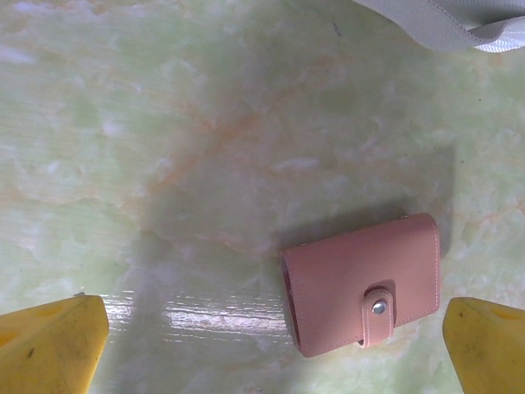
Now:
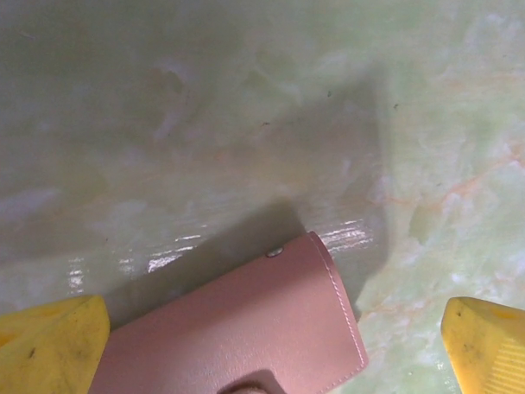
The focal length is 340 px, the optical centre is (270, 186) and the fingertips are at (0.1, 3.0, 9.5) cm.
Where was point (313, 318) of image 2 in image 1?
[421, 257]
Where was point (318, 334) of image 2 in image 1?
[421, 270]
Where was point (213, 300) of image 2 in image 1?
[378, 230]
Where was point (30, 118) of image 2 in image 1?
[320, 126]
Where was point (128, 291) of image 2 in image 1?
[325, 224]
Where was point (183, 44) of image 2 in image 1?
[383, 112]
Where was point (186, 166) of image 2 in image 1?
[370, 165]
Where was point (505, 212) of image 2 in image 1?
[514, 241]
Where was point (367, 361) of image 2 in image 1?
[438, 305]
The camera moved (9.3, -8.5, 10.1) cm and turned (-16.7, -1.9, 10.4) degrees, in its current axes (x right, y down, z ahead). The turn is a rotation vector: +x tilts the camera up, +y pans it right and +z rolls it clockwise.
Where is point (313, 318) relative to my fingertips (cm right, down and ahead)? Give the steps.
In image 1: (421, 257)
Lens distortion: small
With the camera's turn undone = (421, 257) rotated by (16.7, 1.9, -10.4) degrees = (435, 128)
Disparity in y = 128 - 318 = -190 px
Pixels from centre = 128 - 186 = -58 px
Depth = (focal length · move down - pixels from centre · move ahead) / disparity = (340 · (-8.5) - (-58) · 10.1) / (-190) = (-2890 - (-585.8)) / (-190) = -2304.2 / (-190) = 12.1 cm
Right of the camera = (x - centre x) · depth / focal length = (313 - 270) · 12.1 / 340 = 1.5 cm
Down from the camera = (y - centre y) · depth / focal length = (318 - 186) · 12.1 / 340 = 4.7 cm
Offset = (right, down, depth) - fingertips = (1.5, 4.7, 12.1) - (0.1, 3.0, 9.5) = (1.4, 1.7, 2.6) cm
Between the fingers? no
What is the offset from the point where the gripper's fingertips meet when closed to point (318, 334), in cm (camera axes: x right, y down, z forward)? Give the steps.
In image 1: (421, 270)
Lens distortion: small
With the camera's turn undone = (421, 270) rotated by (16.7, 1.9, -10.4) degrees = (436, 141)
Disparity in y = 141 - 334 = -193 px
Pixels from centre = 141 - 186 = -45 px
Depth = (focal length · move down - pixels from centre · move ahead) / disparity = (340 · (-8.5) - (-45) · 10.1) / (-193) = (-2890 - (-454.5)) / (-193) = -2435.5 / (-193) = 12.6 cm
Right of the camera = (x - centre x) · depth / focal length = (318 - 270) · 12.6 / 340 = 1.8 cm
Down from the camera = (y - centre y) · depth / focal length = (334 - 186) · 12.6 / 340 = 5.5 cm
Offset = (right, down, depth) - fingertips = (1.8, 5.5, 12.6) - (0.1, 3.0, 9.5) = (1.7, 2.5, 3.1) cm
Between the fingers? no
